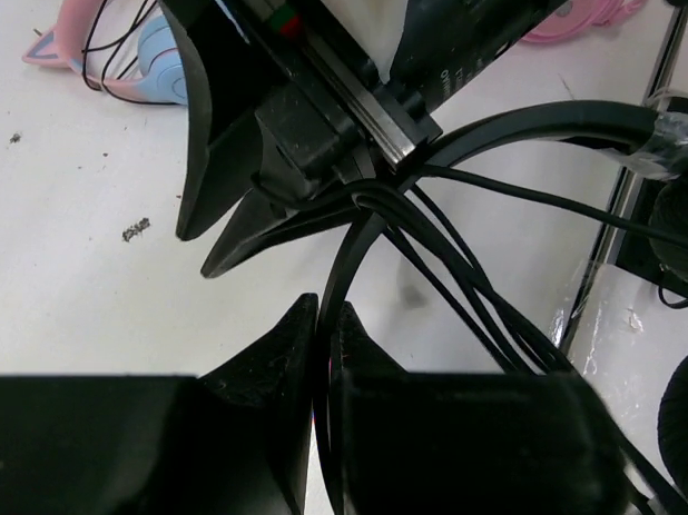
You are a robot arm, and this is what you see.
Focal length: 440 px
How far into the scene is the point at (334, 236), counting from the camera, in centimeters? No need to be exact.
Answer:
40
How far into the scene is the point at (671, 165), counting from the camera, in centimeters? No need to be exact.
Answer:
11
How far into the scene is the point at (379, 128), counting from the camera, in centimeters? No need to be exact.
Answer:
10
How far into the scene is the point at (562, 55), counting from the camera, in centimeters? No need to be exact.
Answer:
46
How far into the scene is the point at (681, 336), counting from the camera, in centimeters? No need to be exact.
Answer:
37
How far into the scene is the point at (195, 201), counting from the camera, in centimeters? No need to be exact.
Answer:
18
